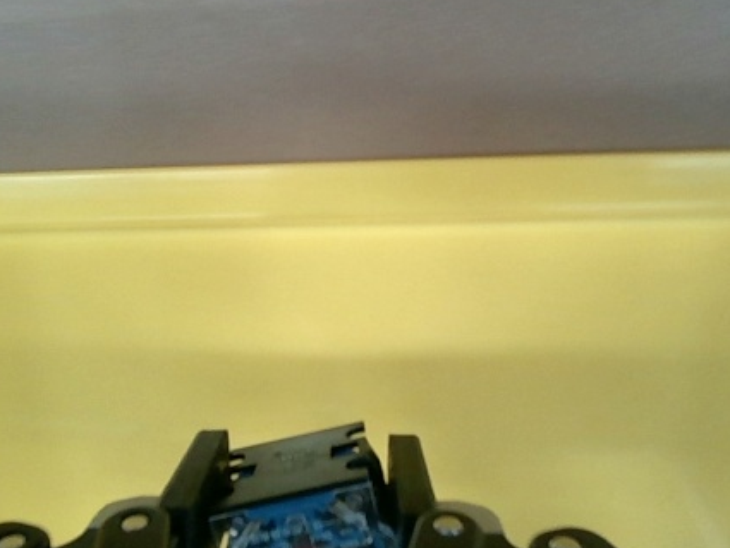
Based on this photo, what's the distance between point (100,545) and the yellow tray at pixel (318,186), in metres? Format: JSON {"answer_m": 0.096}
So is the yellow tray at pixel (318,186) further from the camera than 0.4 meters, would you say? Format: JSON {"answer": false}
Given point (105,495) and point (339,504), return the one farther from the camera. Format: JSON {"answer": "point (105,495)"}
What's the distance from my viewpoint to point (100,545), in metres? Format: JSON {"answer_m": 0.114}
From this vantage point, how far off is point (394,83), in metres? Format: JSON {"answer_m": 0.190}
What distance separates point (481,184) from the camera, in metres? Format: JSON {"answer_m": 0.169}
Give me the range from the camera to point (478,495). (in metres) Format: JSON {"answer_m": 0.234}
For this image, determine the depth of point (459,0). (in metres) Format: JSON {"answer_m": 0.182}
